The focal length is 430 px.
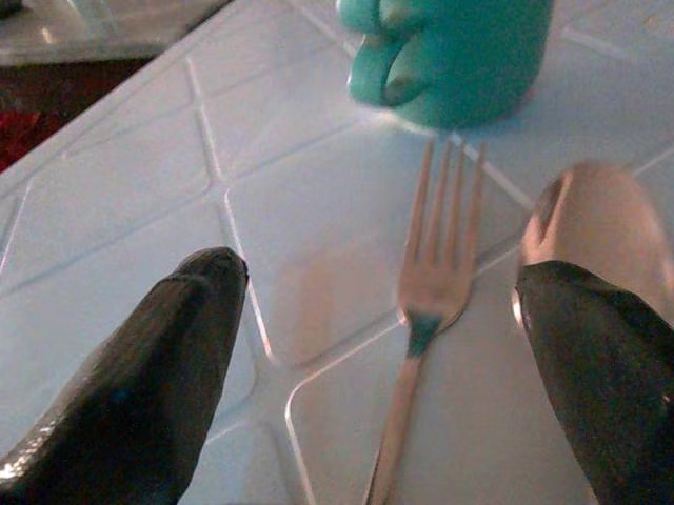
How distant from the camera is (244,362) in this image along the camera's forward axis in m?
0.123

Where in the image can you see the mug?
[453, 58]

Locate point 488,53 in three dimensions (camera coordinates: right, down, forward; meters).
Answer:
(0.054, -0.067, 0.146)

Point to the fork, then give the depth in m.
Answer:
(427,305), 0.124 m

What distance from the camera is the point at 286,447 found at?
0.344 ft

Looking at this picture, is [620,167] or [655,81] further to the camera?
[655,81]

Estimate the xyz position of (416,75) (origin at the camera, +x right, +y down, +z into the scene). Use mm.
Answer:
(30, -63, 154)

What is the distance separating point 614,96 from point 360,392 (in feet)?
0.536

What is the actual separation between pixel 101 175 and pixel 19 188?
0.151 ft

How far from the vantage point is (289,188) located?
17.2 cm

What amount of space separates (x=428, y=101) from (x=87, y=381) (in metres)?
0.148

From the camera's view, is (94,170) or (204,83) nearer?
(94,170)

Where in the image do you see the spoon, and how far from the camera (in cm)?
[595, 225], 12.3 cm

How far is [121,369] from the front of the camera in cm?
5.9

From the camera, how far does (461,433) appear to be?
98 millimetres

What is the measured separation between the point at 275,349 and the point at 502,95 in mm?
126

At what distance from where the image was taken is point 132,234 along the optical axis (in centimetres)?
17.2

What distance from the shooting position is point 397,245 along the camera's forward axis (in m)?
0.141

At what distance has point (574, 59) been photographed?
200mm

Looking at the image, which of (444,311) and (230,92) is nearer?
(444,311)
